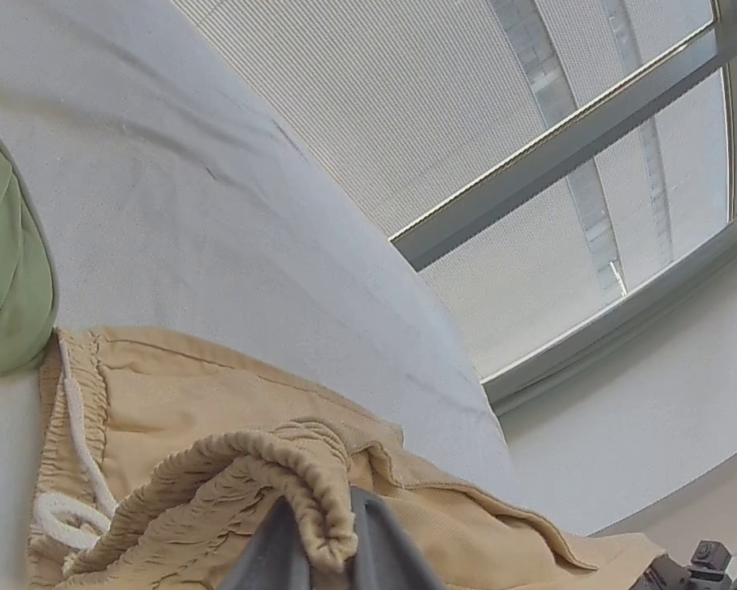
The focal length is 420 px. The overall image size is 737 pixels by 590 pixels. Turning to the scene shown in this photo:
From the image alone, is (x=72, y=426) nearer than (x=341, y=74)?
Yes

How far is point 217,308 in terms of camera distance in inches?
14.57

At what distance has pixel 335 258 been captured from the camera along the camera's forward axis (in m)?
0.770

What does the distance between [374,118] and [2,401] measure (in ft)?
4.186

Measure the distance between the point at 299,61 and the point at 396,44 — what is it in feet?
0.960

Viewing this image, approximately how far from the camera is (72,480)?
0.500 feet

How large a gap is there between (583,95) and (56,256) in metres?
1.629

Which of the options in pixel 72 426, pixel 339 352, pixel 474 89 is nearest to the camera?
pixel 72 426

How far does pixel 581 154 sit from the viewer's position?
4.384ft

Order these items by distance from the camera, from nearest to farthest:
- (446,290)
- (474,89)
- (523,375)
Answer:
1. (474,89)
2. (446,290)
3. (523,375)

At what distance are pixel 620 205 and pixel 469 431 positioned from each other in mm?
1272

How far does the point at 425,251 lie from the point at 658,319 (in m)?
1.339

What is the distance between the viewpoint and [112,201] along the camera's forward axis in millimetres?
308

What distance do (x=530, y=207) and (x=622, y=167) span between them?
43.5cm

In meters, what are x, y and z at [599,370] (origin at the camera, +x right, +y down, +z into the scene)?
(1.162, 0.380, 1.974)

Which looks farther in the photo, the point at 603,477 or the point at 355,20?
the point at 603,477

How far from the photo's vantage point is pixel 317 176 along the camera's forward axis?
1027mm

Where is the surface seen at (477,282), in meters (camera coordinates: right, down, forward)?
(0.456, -0.053, 1.734)

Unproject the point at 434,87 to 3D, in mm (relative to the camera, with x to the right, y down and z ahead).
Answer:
(216, -650, 1229)

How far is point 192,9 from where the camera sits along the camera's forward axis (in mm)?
917

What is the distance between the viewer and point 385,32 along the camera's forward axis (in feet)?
3.571

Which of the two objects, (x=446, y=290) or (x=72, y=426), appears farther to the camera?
(x=446, y=290)

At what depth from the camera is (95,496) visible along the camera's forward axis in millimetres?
152
